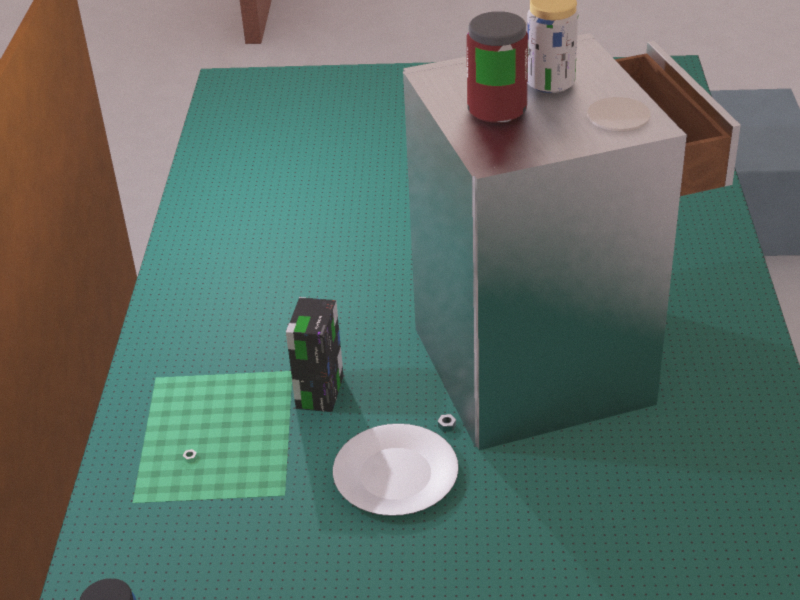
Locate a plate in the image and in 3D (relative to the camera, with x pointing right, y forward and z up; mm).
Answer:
(395,469), at (-7, 2028, -267)

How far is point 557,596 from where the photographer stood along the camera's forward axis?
71.87 inches

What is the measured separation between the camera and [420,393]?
85.40 inches

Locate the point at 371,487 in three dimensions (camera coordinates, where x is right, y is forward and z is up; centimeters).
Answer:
(-4.4, 200.0, -29.2)

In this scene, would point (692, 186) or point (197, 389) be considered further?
point (197, 389)

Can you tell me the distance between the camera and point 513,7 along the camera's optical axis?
199.58 inches

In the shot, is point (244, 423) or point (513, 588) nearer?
point (513, 588)

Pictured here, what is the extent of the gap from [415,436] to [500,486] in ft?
0.548

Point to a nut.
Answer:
[447, 420]

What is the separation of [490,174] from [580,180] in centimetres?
13.8

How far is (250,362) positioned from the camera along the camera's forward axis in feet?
7.385

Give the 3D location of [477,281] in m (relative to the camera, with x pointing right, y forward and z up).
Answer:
(0.111, 1.847, 0.027)

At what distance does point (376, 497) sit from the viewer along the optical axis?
1.981 m

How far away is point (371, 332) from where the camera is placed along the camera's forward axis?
7.547 feet

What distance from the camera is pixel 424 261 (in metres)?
2.120

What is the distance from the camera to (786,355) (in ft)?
7.228

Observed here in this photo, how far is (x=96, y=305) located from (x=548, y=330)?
152.2 cm

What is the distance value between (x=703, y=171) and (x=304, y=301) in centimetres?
66.8

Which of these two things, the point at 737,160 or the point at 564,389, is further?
the point at 737,160
